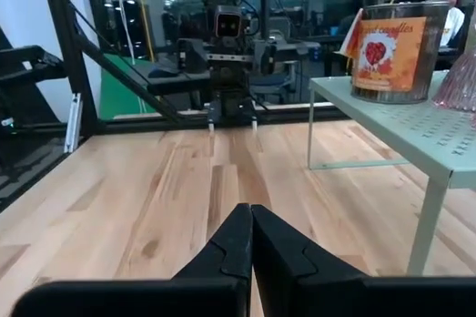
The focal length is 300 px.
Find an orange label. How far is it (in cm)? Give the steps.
Location: (383, 69)
Edges: (382, 90), (393, 19)
Size in pixels = sqrt((393 - 382)^2 + (90 - 19)^2) = 72 px
True size ≈ 6.3 cm
Depth = focal length * true size / size in pixels = 300 * 6.3 / 72 = 26.2 cm
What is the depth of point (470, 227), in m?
0.343
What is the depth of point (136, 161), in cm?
58.2
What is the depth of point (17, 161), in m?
0.623
